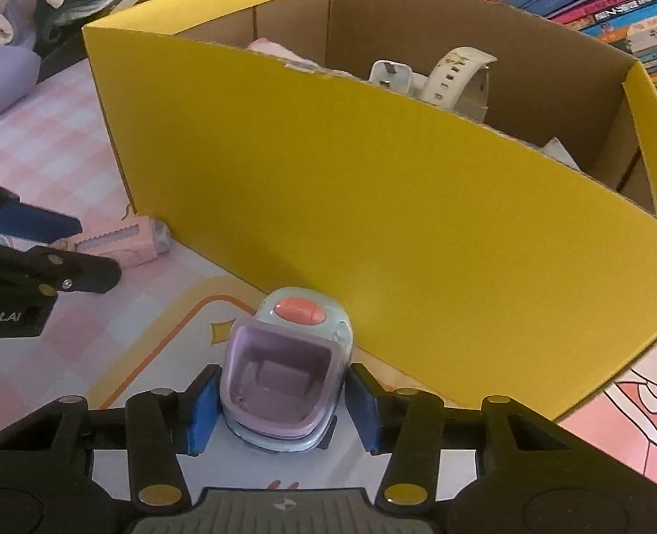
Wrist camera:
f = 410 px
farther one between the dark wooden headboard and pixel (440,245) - No dark wooden headboard visible.
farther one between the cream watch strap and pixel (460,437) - The cream watch strap.
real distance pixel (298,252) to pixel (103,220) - 13.9 centimeters.
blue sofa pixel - No blue sofa in this image.
